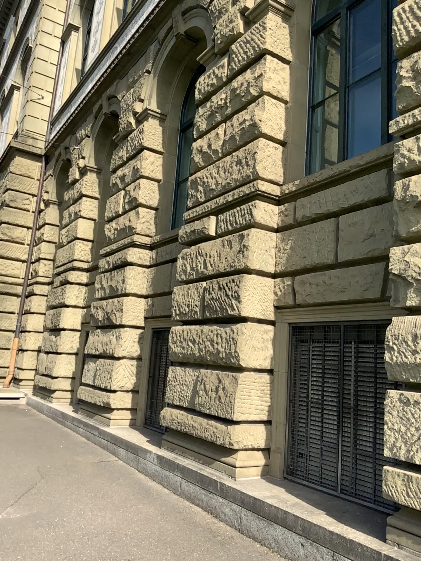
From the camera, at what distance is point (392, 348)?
3227 mm

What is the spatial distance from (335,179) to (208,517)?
11.0 ft

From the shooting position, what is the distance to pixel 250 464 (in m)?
4.57

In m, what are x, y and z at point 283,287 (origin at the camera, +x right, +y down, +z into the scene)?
(0.76, 0.13, 4.89)

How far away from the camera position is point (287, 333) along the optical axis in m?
4.90

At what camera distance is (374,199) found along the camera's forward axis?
13.4 feet

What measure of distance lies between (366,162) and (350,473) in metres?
2.75

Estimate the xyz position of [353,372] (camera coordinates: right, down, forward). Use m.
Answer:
(1.30, 0.89, 4.27)

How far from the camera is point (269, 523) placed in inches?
150

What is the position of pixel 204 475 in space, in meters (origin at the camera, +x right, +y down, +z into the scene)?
(-0.06, 2.01, 4.72)

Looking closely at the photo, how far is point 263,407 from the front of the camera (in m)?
4.64

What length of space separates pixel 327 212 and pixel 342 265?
587 millimetres

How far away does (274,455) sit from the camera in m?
4.73

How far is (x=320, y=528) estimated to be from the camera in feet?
11.1

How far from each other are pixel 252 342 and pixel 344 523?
1841 mm

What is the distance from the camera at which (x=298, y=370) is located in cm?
482
